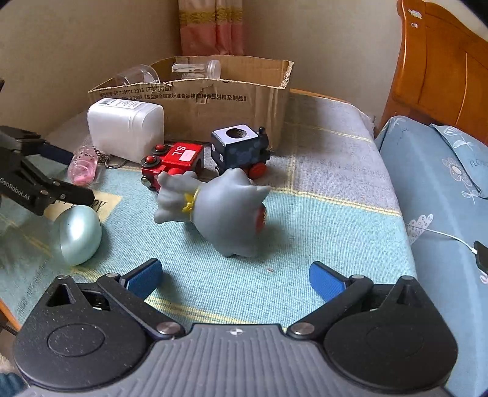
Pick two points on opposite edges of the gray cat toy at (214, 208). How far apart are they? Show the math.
Actual size ≈ 7.2 cm
Edges: (157, 200), (265, 217)
Size in pixels = √((265 - 157)² + (217 - 200)²) = 109 px
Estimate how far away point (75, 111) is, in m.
0.405
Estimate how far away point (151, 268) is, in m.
0.119
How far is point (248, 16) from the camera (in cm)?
77.3
